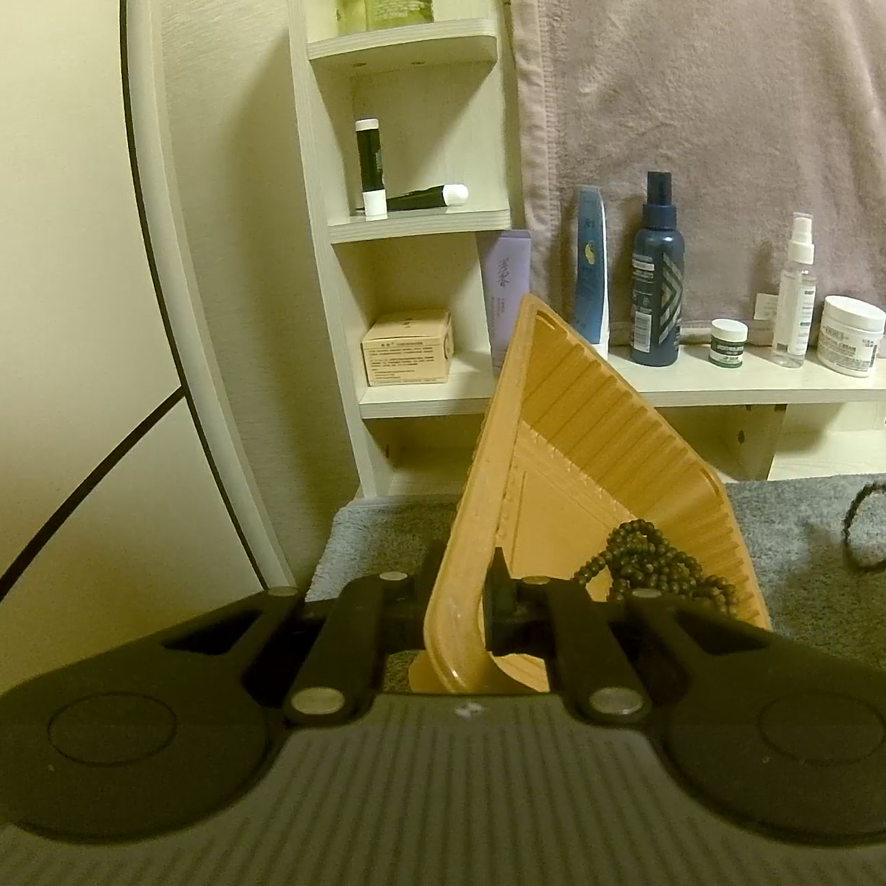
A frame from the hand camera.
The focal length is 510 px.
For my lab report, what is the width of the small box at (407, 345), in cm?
Around 6.8 cm.
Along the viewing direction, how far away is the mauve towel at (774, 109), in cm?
Around 30.3 cm.
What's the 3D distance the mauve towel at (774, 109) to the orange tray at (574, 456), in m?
Around 0.343 m.
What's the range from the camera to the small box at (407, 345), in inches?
Around 14.8 in.
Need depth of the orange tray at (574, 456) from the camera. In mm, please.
Around 346 mm.
